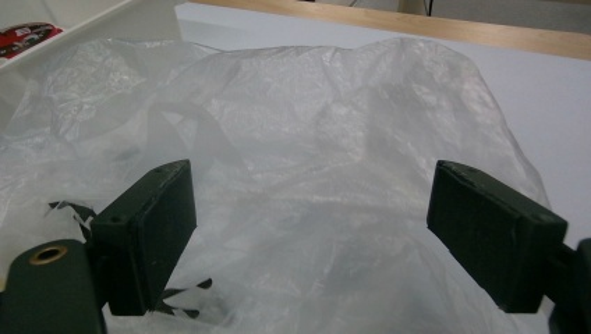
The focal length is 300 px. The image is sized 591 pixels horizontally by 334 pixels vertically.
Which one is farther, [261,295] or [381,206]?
[381,206]

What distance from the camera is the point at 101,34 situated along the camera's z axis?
0.246m

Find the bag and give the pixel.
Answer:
[314,139]

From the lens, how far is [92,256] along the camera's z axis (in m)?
0.065

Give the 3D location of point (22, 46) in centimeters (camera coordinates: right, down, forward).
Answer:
(-20.3, -9.0, 22.6)

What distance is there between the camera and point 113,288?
6.7cm

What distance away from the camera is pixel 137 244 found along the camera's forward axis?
6.6 cm

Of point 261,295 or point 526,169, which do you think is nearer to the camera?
point 261,295

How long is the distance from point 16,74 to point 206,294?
196 millimetres

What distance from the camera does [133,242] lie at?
0.065 meters

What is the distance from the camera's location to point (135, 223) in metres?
0.066

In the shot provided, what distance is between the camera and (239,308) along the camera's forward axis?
0.536 feet

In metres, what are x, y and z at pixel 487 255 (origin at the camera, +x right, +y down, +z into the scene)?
(0.048, 0.022, 0.075)

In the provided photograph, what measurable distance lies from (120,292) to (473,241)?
88mm

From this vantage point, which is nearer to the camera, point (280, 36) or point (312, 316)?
point (312, 316)

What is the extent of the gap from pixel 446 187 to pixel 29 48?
0.972ft

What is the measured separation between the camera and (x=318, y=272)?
0.551ft
